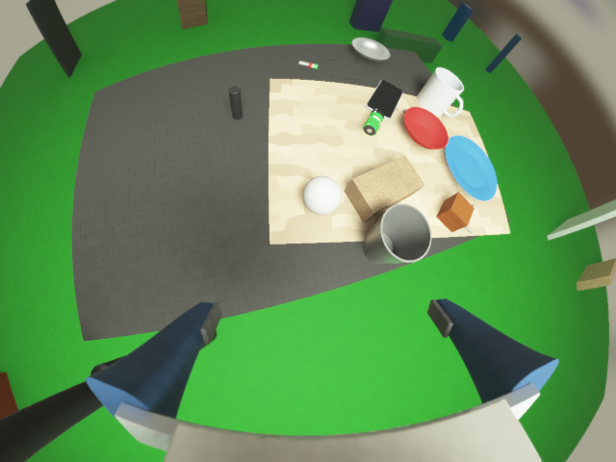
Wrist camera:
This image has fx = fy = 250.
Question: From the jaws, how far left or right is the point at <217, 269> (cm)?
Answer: About 16.0 cm left, I think.

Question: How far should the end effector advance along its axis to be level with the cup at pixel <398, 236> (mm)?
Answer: 317 mm from the fingertips.

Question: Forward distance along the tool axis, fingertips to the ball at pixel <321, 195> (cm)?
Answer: Roughly 30.2 cm ahead of the tips.

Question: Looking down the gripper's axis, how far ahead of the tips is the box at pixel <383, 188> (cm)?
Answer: The box at pixel <383, 188> is 34.0 cm ahead.

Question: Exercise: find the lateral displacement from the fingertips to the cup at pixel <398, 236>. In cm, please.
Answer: Close to 15.9 cm right.

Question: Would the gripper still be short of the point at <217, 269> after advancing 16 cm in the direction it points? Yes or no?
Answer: Yes

